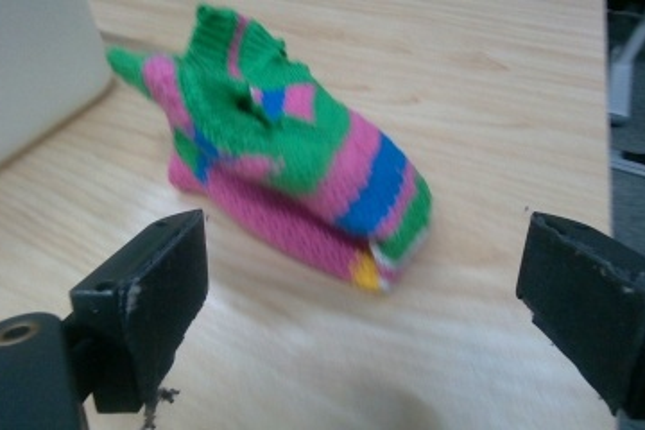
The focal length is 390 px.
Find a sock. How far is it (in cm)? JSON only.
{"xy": [291, 162], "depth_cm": 13.2}
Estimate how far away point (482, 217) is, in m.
0.181
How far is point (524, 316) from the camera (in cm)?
14.9
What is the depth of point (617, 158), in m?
1.035
